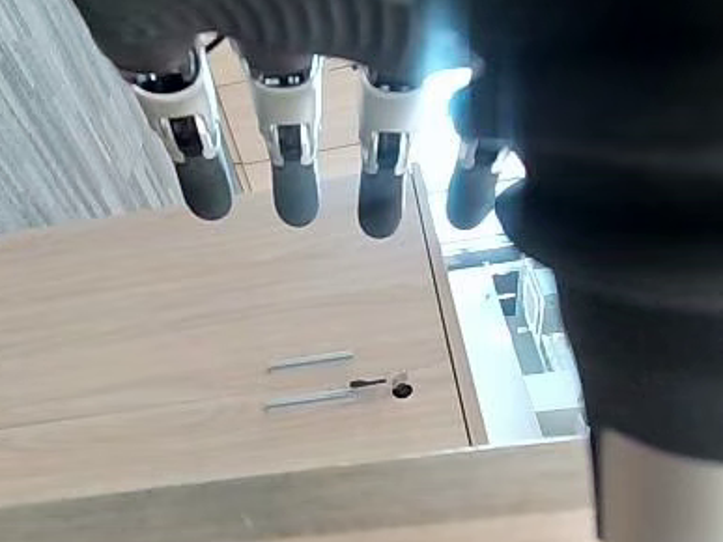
Of pixel [430, 337] and pixel [529, 255], which has the smaller depth? Answer in a sentence.

Of the two, pixel [430, 337] and pixel [529, 255], the one nearest the camera is pixel [529, 255].

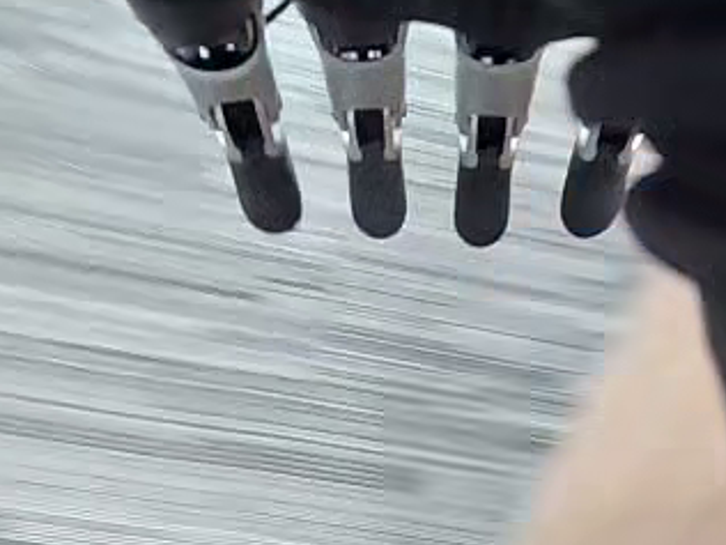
Of pixel [495, 428] and pixel [95, 444], which has the smaller depth? Answer in a sentence.

Of the two, pixel [495, 428] and pixel [95, 444], the one nearest the camera is pixel [95, 444].

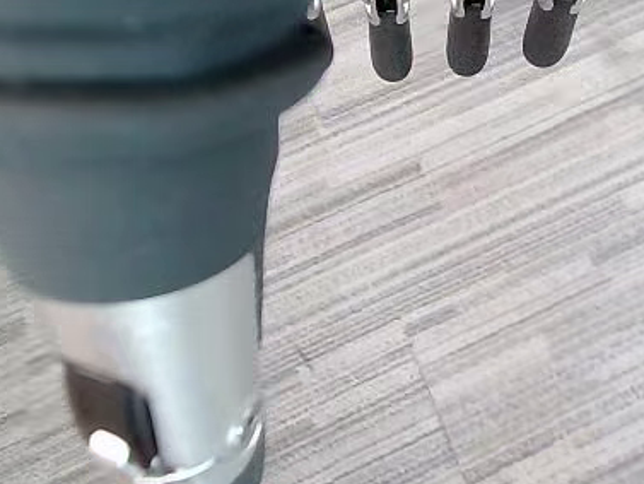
Of pixel [605, 57] and pixel [624, 315], which has the smaller depth? Answer in a sentence.

Of the two, pixel [605, 57] and pixel [624, 315], the one nearest the camera is pixel [624, 315].

